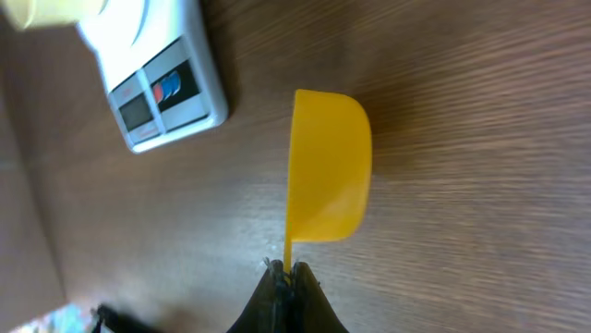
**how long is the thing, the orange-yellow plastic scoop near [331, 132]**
~5.6 cm

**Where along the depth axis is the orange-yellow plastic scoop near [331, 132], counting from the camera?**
~10.5 cm

